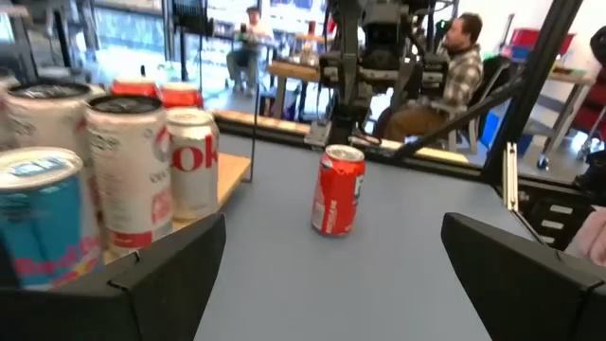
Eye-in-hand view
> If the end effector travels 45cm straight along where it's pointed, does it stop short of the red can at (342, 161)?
No
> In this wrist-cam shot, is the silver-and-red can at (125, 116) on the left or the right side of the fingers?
Left
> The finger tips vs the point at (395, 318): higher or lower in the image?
Higher
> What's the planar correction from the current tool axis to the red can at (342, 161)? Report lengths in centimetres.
3.8cm to the right; 7.1cm down
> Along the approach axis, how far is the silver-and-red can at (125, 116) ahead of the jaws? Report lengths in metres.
0.130m
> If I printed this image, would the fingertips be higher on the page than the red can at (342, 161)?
No
